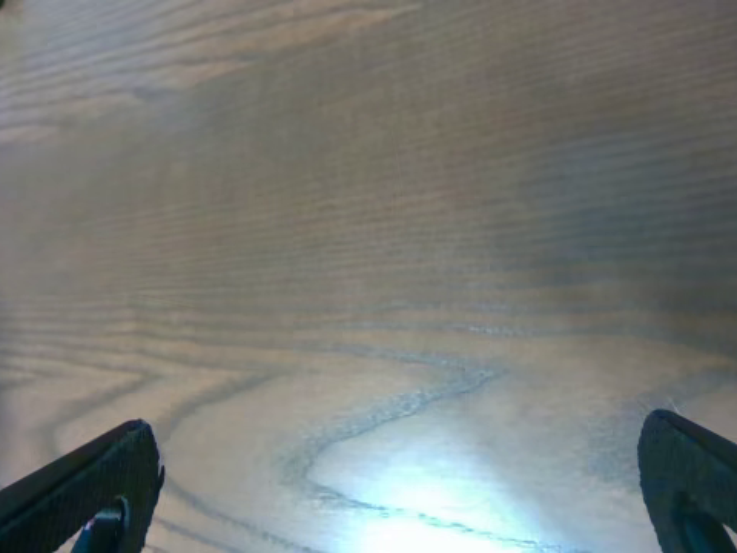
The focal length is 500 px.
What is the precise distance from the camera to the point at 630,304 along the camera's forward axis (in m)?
0.180

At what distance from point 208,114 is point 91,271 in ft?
0.419

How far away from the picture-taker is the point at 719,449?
7.3cm

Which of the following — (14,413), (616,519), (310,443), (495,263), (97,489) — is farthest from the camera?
(14,413)

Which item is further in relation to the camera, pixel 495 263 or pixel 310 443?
pixel 310 443

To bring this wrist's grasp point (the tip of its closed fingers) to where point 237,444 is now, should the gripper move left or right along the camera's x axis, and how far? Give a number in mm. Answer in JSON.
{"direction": "left", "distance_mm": 69}

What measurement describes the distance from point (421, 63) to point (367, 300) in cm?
11.7

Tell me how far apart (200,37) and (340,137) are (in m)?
0.137

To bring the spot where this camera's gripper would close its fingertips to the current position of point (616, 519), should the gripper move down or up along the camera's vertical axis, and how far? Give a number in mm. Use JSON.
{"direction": "down", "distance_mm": 51}

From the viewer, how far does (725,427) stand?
16.1 centimetres

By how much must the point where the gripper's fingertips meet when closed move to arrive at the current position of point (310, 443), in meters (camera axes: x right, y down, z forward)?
(-0.030, 0.043, 0.138)

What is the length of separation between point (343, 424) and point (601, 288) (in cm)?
12.5

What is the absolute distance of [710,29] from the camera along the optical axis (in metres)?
0.182

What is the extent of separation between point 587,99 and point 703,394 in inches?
4.75

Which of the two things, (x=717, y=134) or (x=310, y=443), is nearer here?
(x=717, y=134)

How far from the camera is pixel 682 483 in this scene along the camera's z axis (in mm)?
79

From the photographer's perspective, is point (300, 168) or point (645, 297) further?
point (300, 168)

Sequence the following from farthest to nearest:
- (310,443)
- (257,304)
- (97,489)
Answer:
1. (257,304)
2. (310,443)
3. (97,489)

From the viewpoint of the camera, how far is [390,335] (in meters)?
0.223

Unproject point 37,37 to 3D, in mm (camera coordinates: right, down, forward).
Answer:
(-268, -194, 409)

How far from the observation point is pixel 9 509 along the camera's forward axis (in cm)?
6.5

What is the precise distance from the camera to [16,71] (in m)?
0.416

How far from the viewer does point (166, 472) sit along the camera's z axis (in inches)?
10.64

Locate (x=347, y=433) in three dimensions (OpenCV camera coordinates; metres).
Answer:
(-0.009, 0.071, 0.225)

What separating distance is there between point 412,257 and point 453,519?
0.361ft

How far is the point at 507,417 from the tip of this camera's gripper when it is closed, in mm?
114

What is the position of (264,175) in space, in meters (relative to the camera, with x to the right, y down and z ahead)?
(-0.056, -0.055, 0.273)
